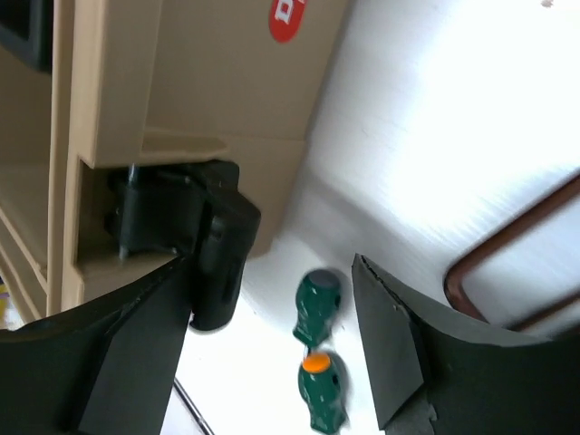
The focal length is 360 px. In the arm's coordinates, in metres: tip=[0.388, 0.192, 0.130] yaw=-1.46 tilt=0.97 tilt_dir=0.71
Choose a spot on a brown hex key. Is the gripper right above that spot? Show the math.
Brown hex key: at (568, 190)
Where the gripper would land: (275, 262)
Error right in the picture ≈ 0.093 m
Error up in the picture ≈ 0.030 m
Picture right, in the arm's axes = (cos(yaw), sin(yaw)) = (cos(-1.46), sin(-1.46)) = (0.111, -0.994)
Picture up, in the arm's axes = (-sin(yaw), cos(yaw)) = (0.994, 0.111)
Move = error right × picture right + error up × picture up = 0.093 × (0.111, -0.994) + 0.030 × (0.994, 0.111) = (0.040, -0.089) m
New position = tip + move = (0.388, 0.192) + (0.040, -0.089) = (0.428, 0.103) m
Length of the move = √(0.040² + (-0.089)²) = 0.098 m
Lined up (within 0.02 m)? 0.098 ≥ 0.02, so no
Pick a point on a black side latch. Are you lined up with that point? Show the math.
Black side latch: at (186, 208)
Where the gripper would land: (275, 262)
Error right in the picture ≈ -0.040 m
Error up in the picture ≈ 0.022 m
Picture right, in the arm's axes = (cos(yaw), sin(yaw)) = (cos(-1.46), sin(-1.46)) = (0.111, -0.994)
Picture up, in the arm's axes = (-sin(yaw), cos(yaw)) = (0.994, 0.111)
Move = error right × picture right + error up × picture up = -0.040 × (0.111, -0.994) + 0.022 × (0.994, 0.111) = (0.017, 0.042) m
New position = tip + move = (0.388, 0.192) + (0.017, 0.042) = (0.405, 0.234) m
Length of the move = √(0.017² + 0.042²) = 0.045 m
Lined up (within 0.02 m)? 0.045 ≥ 0.02, so no
